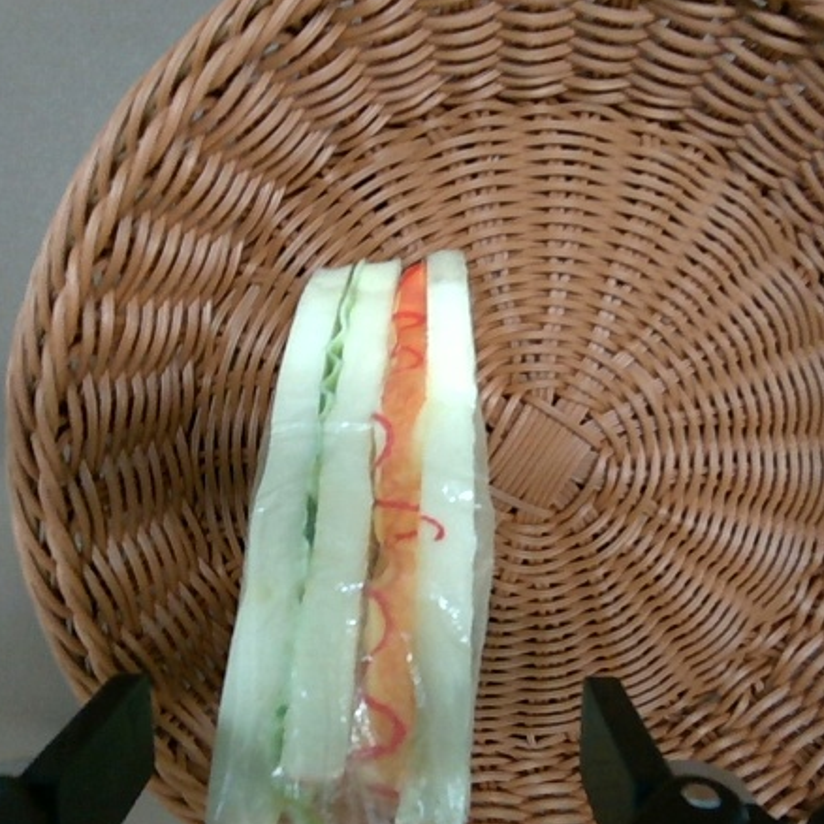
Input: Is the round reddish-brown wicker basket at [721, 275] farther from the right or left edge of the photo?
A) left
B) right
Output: A
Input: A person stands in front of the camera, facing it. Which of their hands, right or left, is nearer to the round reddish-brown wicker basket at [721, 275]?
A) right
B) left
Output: B
